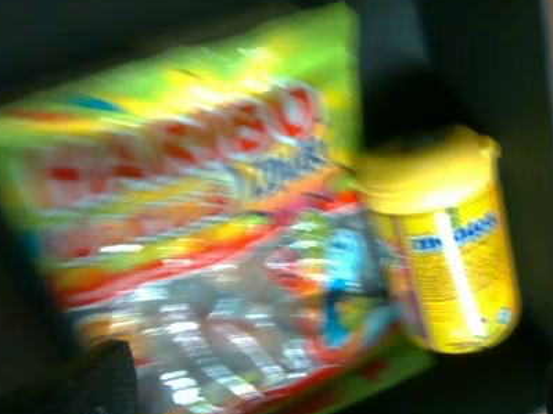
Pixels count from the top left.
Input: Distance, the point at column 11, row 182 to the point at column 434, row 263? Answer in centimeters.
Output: 15.6 cm
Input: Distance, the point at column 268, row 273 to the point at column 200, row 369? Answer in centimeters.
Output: 5.0 cm
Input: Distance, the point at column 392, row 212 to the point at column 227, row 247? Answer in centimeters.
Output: 6.7 cm
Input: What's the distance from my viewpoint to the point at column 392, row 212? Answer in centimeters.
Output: 17.0 cm
